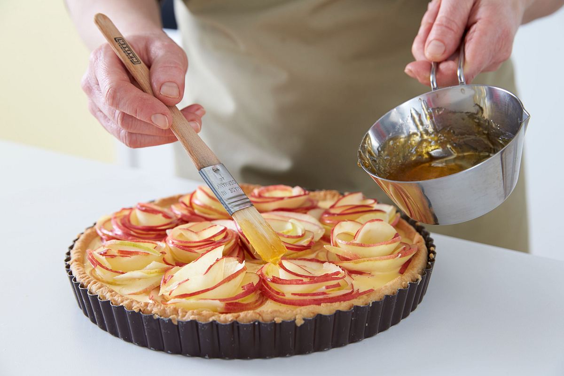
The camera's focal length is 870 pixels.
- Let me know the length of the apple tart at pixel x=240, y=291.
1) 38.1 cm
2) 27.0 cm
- 2
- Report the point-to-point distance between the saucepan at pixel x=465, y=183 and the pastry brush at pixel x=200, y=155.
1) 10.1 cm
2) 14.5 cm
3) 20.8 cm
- 3
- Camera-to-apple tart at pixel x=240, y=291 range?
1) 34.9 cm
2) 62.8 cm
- 2
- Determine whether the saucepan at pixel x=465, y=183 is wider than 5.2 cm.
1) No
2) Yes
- 2
